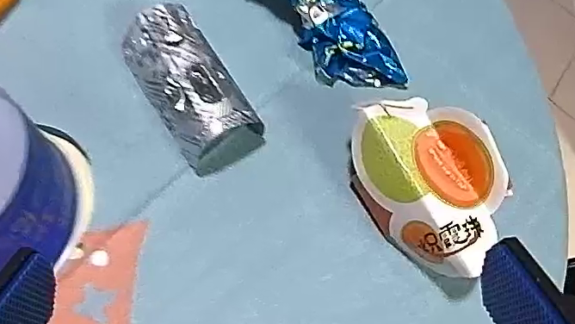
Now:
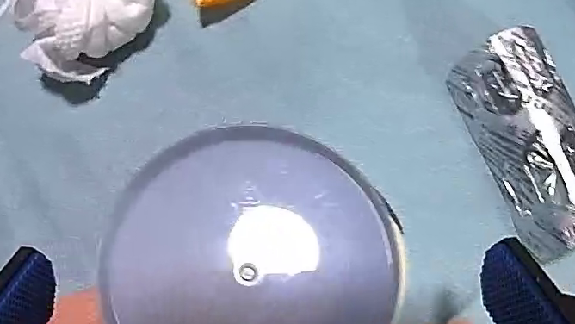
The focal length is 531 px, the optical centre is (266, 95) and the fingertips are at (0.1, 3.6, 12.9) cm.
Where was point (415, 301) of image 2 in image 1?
[101, 209]
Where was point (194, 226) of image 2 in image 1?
out of view
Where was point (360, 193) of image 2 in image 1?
[14, 111]
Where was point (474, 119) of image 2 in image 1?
[138, 76]
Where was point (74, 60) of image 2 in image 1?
out of view
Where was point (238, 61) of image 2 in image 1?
out of view
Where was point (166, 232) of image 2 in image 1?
out of view
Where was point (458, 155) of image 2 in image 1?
[134, 106]
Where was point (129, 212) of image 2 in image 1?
out of view
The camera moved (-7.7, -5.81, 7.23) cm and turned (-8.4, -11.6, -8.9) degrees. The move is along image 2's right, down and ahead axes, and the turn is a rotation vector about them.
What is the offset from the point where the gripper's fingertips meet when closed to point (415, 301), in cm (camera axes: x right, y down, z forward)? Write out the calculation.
In image 1: (101, 209)
Lens distortion: too large to triangulate
Depth ≈ 15.7 cm
Right of the camera ≈ 4.8 cm
Down from the camera ≈ 6.6 cm
From the fingertips = (right, down, depth) − fingertips = (4.8, 6.6, 15.7) − (0.1, 3.6, 12.9) = (4.7, 3.0, 2.8) cm
Between the fingers? no
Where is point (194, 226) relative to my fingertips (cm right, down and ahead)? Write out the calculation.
In image 1: out of view, so can't triangulate
Depth ≈ 12.4 cm
Right of the camera = (x − centre x) × depth ÷ focal length = (194 − 266) × 12.4 ÷ 531 = -1.7 cm
Down from the camera = (y − centre y) × depth ÷ focal length = (226 − 95) × 12.4 ÷ 531 = 3.1 cm
From the fingertips = (right, down, depth) − fingertips = (-1.7, 3.1, 12.4) − (0.1, 3.6, 12.9) = (-1.8, -0.5, -0.5) cm
Between the fingers? yes
